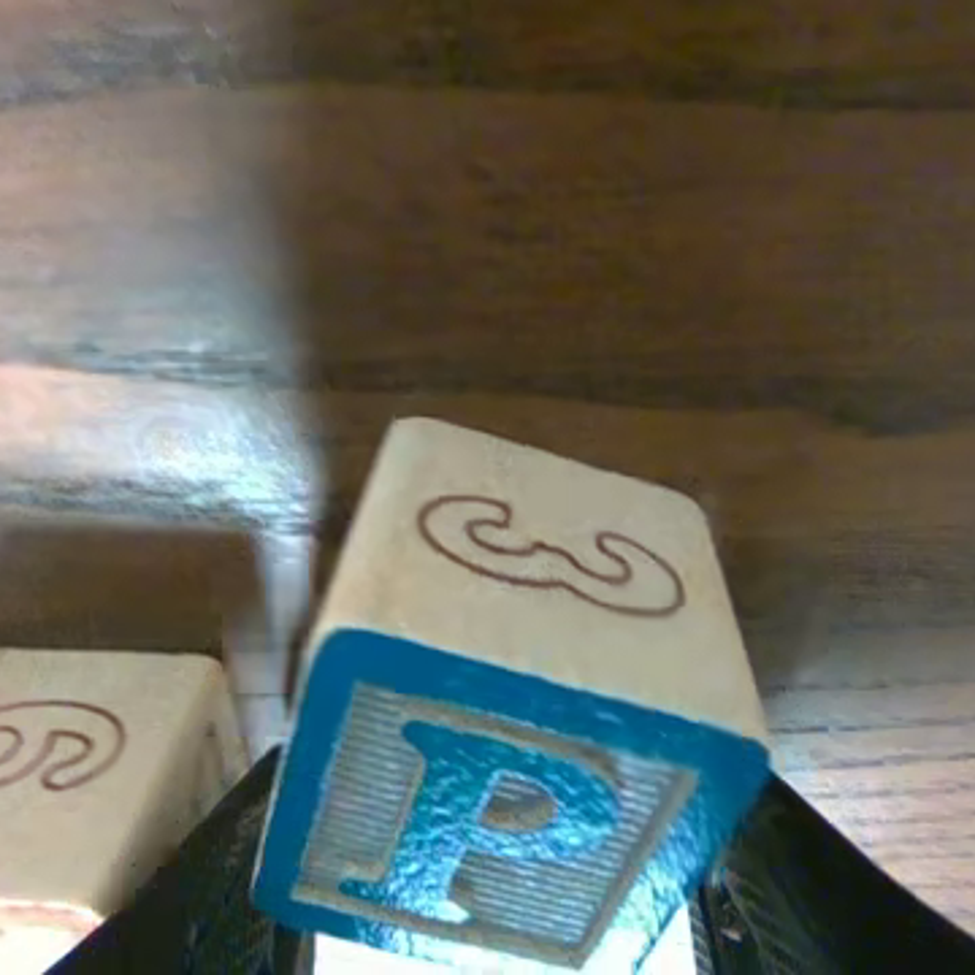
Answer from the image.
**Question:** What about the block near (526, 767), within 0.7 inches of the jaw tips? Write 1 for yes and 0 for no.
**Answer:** 0

